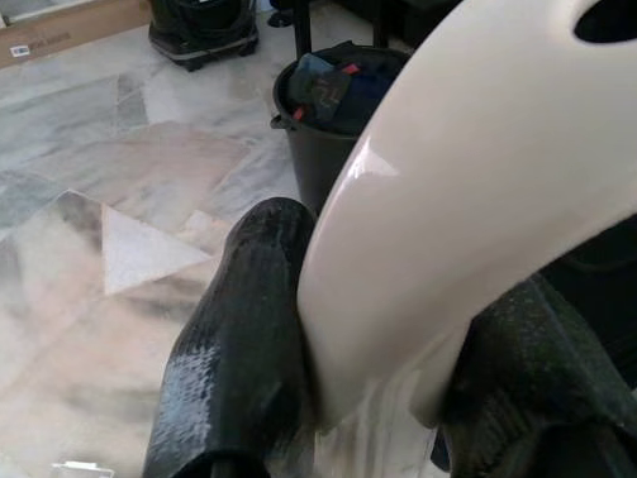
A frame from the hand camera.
The spot at pixel (55, 361) appears at a camera distance of 84 centimetres.
The dustpan handle seen at (478, 190) appears at a camera distance of 6 centimetres.
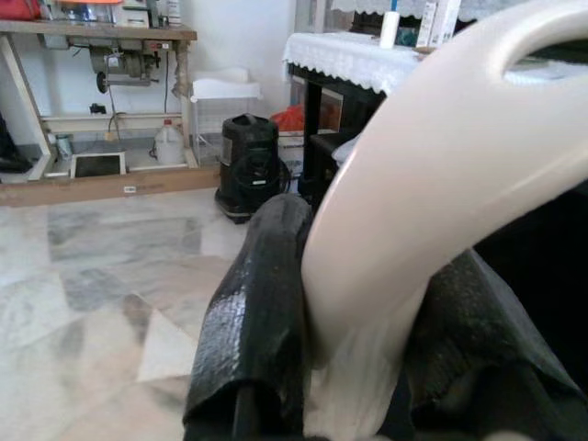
The spot at pixel (152, 277) appears at a camera distance of 119 centimetres.
The spot at pixel (45, 352) appears at a camera distance of 93 centimetres.
